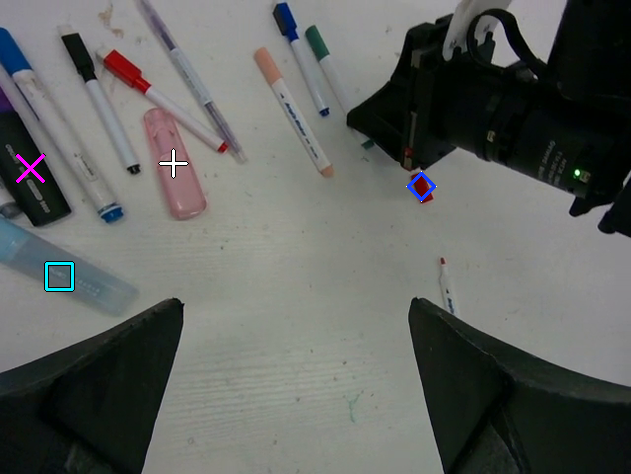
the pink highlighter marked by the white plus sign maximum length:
8.7 centimetres
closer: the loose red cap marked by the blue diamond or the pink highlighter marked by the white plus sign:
the pink highlighter
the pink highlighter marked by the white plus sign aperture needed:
2.6 centimetres
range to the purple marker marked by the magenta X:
24.8 centimetres
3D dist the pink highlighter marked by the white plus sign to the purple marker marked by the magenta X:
8.9 centimetres
